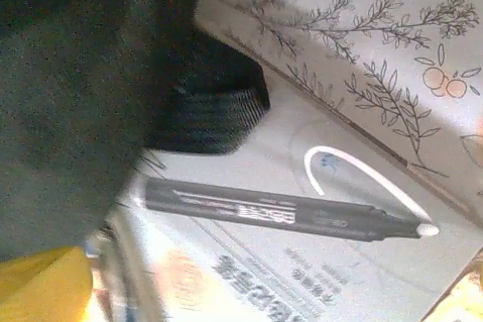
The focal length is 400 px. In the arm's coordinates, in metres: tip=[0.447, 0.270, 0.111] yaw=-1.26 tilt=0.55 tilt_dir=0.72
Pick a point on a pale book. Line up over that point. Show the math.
Pale book: at (258, 299)
Going straight down, the gripper lands at: (321, 215)
Offset right in the picture: about -0.027 m
Offset up in the picture: about -0.033 m
Picture right, in the arm's axes = (cos(yaw), sin(yaw)) = (cos(-1.26), sin(-1.26)) = (0.306, -0.952)
Picture up, in the arm's axes = (-sin(yaw), cos(yaw)) = (0.952, 0.306)
Move = offset right * picture right + offset up * picture up = -0.027 * (0.306, -0.952) + (-0.033) * (0.952, 0.306) = (-0.040, 0.016) m
Goal = tip + move = (0.447, 0.270) + (-0.040, 0.016) = (0.407, 0.286) m
Length of the move = sqrt((-0.040)^2 + 0.016^2) = 0.043 m
Lined up to begin with (within 0.02 m)? 0.043 >= 0.02, so no
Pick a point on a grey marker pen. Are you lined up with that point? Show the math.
Grey marker pen: at (278, 211)
Going straight down, the gripper lands at: (321, 215)
Offset right in the picture: about -0.017 m
Offset up in the picture: about 0.001 m
Picture right, in the arm's axes = (cos(yaw), sin(yaw)) = (cos(-1.26), sin(-1.26)) = (0.306, -0.952)
Picture up, in the arm's axes = (-sin(yaw), cos(yaw)) = (0.952, 0.306)
Move = offset right * picture right + offset up * picture up = -0.017 * (0.306, -0.952) + 0.001 * (0.952, 0.306) = (-0.004, 0.016) m
Goal = tip + move = (0.447, 0.270) + (-0.004, 0.016) = (0.443, 0.286) m
Length of the move = sqrt((-0.004)^2 + 0.016^2) = 0.016 m
Lined up (within 0.02 m)? 0.016 < 0.02, so yes
